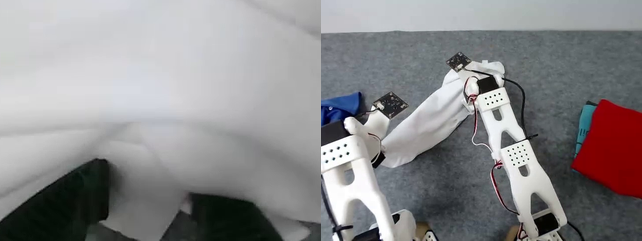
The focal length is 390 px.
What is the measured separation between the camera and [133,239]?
0.126 m

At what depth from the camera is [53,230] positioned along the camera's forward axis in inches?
4.37

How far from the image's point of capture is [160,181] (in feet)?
0.456

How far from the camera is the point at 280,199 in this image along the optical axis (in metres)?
0.142

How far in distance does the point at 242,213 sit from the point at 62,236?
0.055 metres

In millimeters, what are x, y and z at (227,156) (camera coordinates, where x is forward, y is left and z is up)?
(136, -23, -12)

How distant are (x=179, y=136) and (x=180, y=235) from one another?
0.106 feet

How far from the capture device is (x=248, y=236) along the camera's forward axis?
11.5 cm

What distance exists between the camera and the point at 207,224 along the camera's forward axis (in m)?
0.120

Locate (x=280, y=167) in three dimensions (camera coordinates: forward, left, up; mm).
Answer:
(138, -41, -16)

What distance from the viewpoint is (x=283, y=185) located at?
5.54 inches

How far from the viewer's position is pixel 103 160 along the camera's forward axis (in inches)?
5.60

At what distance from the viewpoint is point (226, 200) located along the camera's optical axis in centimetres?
13.4

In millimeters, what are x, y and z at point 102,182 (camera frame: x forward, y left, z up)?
(135, 20, -21)
